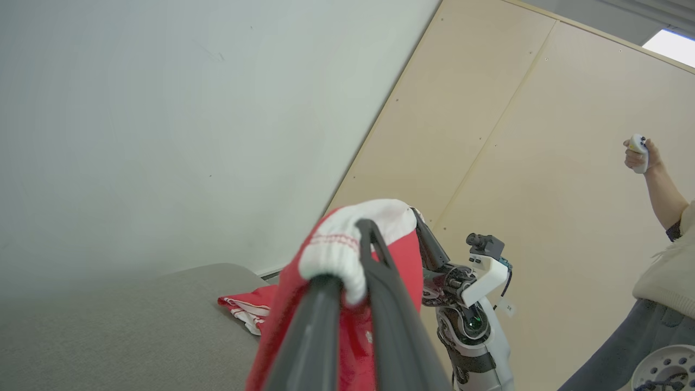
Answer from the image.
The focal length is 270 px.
Q1. closest to cam between the surface at column 153, row 284 and the surface at column 330, row 120?
A1. surface at column 153, row 284

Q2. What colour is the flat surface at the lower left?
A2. Grey

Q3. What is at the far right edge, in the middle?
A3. It is a person with one arm raised, holding a small device.

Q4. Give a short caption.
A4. Robot gripper lifting red and white cloth

Q5. Check whether the distance from the camera to the beige panel wall at column 516, row 136 exceeds 50 cm. (yes/no)
A5. yes

Q6. Could you check which is nearer to the camera, the surface at column 267, row 112 or the surface at column 330, row 89?
A6. surface at column 267, row 112

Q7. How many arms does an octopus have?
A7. An octopus has eight arms.

